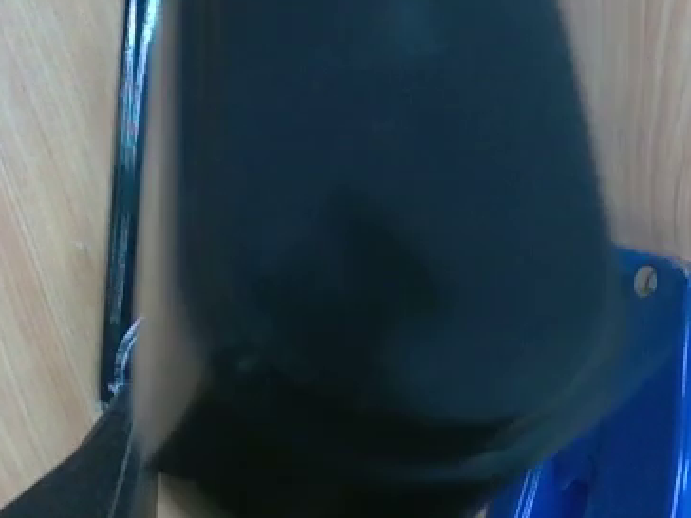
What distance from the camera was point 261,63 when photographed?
73 millimetres

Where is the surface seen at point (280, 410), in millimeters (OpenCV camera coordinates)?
(-5, 12, 64)

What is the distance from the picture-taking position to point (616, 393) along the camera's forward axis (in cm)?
16.6

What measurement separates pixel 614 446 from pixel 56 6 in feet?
0.435

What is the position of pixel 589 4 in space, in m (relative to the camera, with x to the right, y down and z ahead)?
(0.048, -0.051, 0.181)

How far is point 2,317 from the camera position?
0.478 ft

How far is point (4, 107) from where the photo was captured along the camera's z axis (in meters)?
0.142

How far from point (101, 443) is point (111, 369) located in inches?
1.86

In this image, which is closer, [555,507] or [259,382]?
[259,382]

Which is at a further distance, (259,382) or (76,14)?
(76,14)

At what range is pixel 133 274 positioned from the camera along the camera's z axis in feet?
0.504

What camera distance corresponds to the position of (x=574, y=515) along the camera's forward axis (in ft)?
0.573

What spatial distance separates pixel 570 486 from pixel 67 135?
12.3 centimetres

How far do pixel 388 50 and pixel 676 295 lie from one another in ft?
0.335

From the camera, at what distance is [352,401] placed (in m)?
0.064

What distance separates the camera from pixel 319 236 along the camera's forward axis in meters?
0.067

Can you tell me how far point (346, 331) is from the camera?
0.065 m

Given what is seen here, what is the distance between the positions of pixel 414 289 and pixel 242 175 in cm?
1.7

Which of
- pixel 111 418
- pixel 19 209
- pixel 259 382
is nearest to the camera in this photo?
pixel 259 382

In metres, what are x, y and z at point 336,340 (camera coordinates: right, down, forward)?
(-0.001, 0.006, 0.065)

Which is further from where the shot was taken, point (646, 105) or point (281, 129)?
point (646, 105)

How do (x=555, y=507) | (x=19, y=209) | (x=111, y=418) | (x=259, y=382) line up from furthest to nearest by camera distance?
1. (x=555, y=507)
2. (x=19, y=209)
3. (x=111, y=418)
4. (x=259, y=382)
